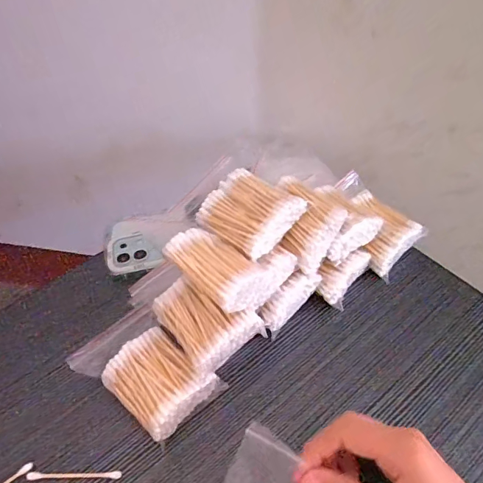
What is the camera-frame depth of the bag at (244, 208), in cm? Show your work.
Opposite edges: (207, 193), (280, 241)
Physical span across the line of sight: about 7.5 cm
Span in the image = sqrt((280 - 207)^2 + (241 - 193)^2) = 87 px
Focal length: about 420 px
Distance from the camera = focal length * physical span / span in the image = 420 * 7.5 / 87 = 36.2 cm
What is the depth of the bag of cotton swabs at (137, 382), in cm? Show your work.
Opposite edges: (102, 332), (189, 416)
Physical span across the line of sight: about 9.9 cm
Span in the image = sqrt((189 - 102)^2 + (416 - 332)^2) = 121 px
Distance from the camera = focal length * physical span / span in the image = 420 * 9.9 / 121 = 34.4 cm
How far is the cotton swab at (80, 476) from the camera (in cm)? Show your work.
Opposite edges: (25, 476), (122, 475)
Physical span across the line of sight: about 7.1 cm
Span in the image = sqrt((122 - 25)^2 + (476 - 475)^2) = 97 px
Distance from the camera = focal length * physical span / span in the image = 420 * 7.1 / 97 = 30.7 cm
